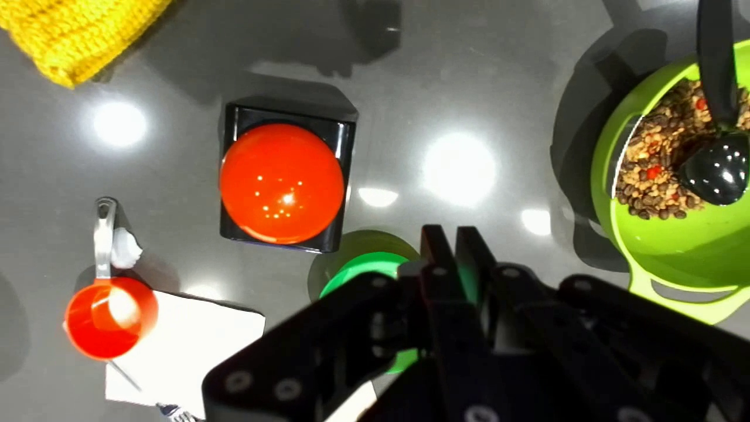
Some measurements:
If the gripper were directly over the red button near (279, 179) but should be over the grainy mix, which way should it shift to correct the error, left or right?
Right.

If the robot shifts sideways to the camera's left, does it go away from or toward the white napkin near (204, 330)?
Toward.

Suppose the grainy mix got nudged directly away from the red button near (279, 179). Would it move to the left or right in the image?
Right.

